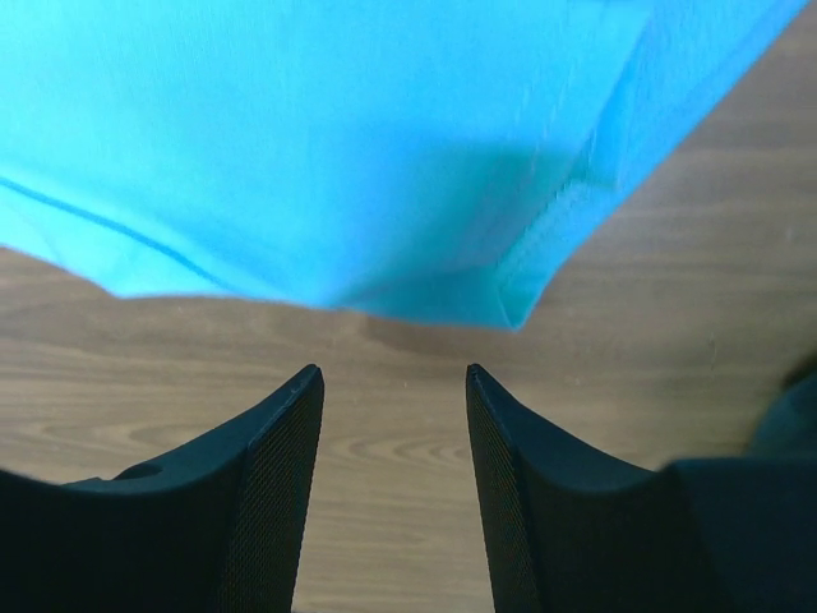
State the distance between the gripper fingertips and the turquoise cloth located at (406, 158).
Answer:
6.2 cm
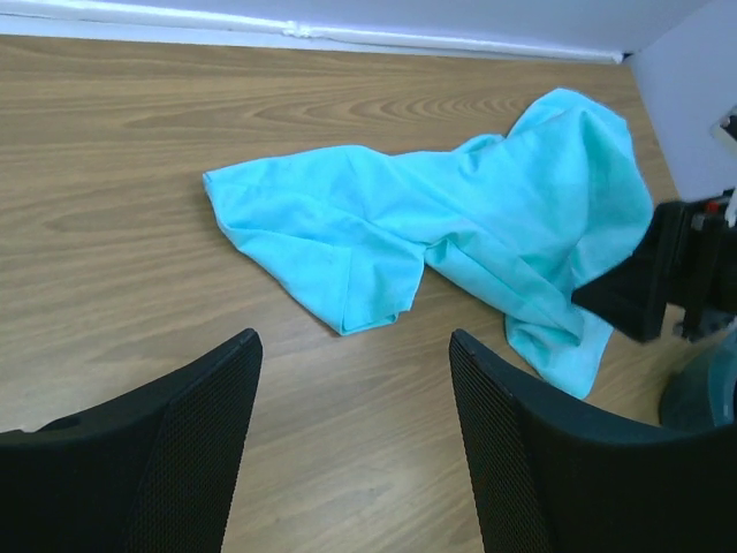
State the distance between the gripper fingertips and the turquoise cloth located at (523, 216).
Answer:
33.5 cm
